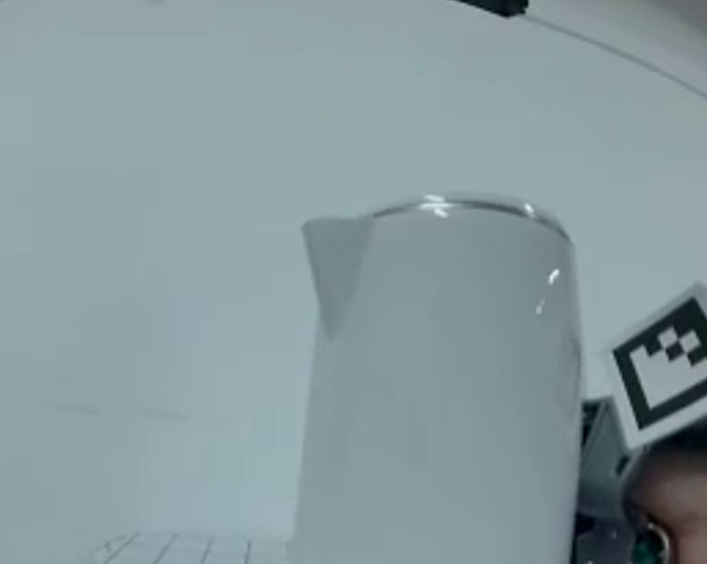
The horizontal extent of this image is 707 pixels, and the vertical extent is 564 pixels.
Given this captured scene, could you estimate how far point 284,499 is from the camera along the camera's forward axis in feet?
2.146

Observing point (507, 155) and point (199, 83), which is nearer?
point (199, 83)

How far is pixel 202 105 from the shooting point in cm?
85.4

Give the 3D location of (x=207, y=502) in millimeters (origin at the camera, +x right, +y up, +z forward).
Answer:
(-247, -382, 619)

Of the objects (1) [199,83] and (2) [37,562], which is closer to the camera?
(2) [37,562]

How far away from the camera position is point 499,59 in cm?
109.2

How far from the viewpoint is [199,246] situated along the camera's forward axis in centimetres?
75.8

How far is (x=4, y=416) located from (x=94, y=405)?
0.195m

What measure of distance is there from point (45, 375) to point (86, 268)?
0.732 feet

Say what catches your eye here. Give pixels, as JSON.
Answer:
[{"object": "kettle", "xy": [444, 411]}]

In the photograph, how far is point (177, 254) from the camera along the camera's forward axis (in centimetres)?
74.3

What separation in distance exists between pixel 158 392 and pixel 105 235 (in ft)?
1.082

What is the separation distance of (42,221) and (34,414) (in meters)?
0.393

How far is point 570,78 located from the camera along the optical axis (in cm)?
114.4

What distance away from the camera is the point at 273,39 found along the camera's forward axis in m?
0.951

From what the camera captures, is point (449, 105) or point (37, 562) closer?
point (37, 562)

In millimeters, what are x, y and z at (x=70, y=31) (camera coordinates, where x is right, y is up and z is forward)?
(-658, 677, 857)

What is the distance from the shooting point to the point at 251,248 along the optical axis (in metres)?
0.779
